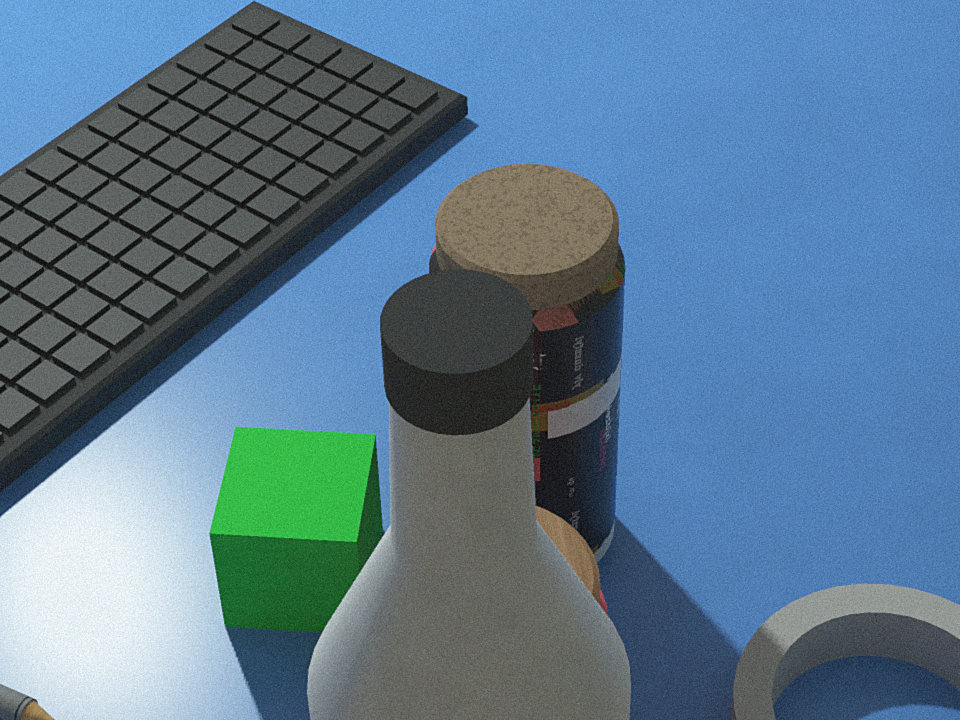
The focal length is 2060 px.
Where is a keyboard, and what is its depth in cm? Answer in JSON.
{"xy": [185, 207], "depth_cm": 87.7}
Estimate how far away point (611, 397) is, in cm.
69.0
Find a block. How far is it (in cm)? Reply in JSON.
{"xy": [294, 525], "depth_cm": 69.8}
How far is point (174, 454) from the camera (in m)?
0.793
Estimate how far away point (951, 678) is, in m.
0.706
